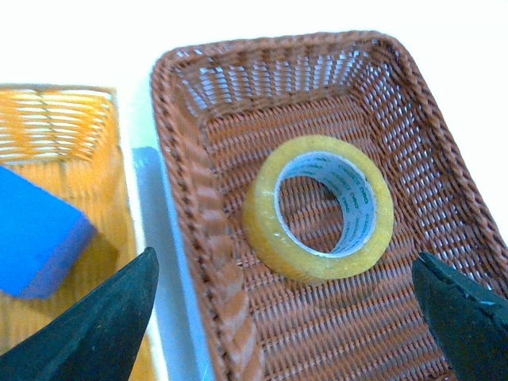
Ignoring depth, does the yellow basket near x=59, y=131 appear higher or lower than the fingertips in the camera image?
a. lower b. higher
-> b.
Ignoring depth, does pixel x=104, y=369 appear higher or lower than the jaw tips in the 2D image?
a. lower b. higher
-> a.
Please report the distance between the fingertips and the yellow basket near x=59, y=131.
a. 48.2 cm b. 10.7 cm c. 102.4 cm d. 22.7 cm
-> d.
